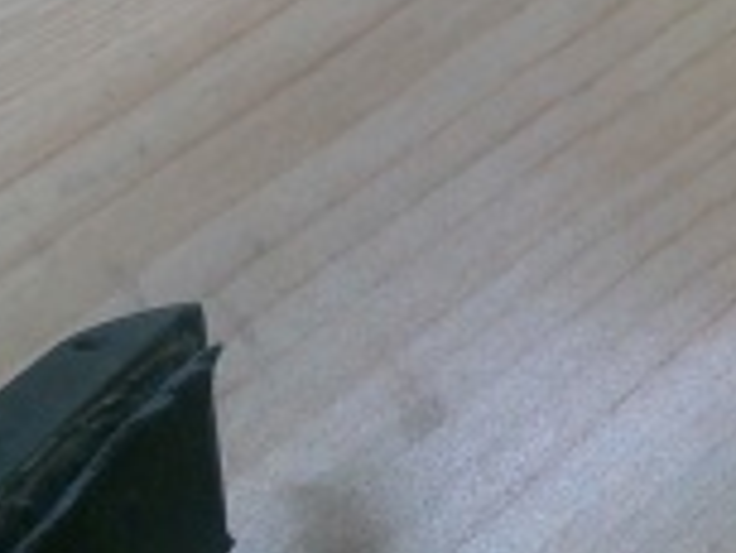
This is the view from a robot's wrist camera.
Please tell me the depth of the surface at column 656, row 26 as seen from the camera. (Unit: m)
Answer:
0.143 m
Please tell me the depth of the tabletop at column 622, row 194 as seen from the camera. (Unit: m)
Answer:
0.135 m
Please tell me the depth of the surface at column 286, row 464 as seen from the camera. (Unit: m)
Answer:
0.129 m
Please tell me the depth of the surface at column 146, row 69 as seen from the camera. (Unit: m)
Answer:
0.155 m
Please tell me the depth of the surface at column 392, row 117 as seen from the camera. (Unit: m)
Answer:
0.145 m
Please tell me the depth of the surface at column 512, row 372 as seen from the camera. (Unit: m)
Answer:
0.128 m
